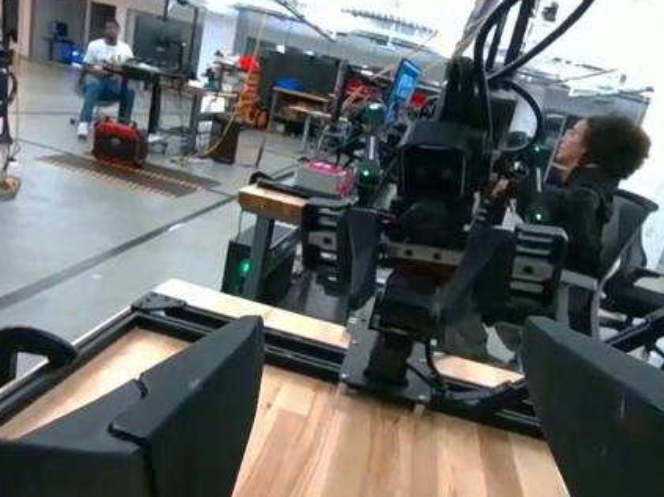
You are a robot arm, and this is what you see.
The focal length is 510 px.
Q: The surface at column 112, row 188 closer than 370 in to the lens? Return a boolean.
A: True
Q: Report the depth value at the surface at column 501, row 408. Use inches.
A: 27.0 in.
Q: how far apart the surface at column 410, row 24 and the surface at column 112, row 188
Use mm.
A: 3083 mm.
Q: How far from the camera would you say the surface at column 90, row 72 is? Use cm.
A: 509.4 cm.
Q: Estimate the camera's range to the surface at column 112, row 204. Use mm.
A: 4172 mm.
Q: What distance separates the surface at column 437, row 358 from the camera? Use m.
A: 0.748 m.
